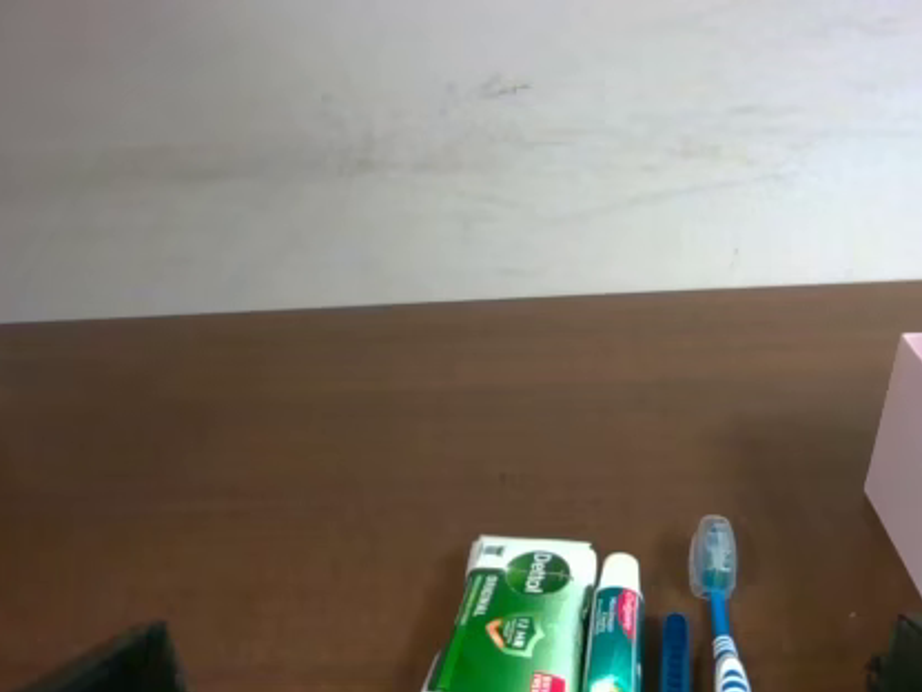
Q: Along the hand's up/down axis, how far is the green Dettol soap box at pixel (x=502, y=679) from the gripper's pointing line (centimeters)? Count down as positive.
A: 13.6
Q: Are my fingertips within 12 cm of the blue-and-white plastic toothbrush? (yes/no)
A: No
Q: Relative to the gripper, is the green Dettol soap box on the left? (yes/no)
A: Yes
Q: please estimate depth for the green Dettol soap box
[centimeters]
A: 26.4
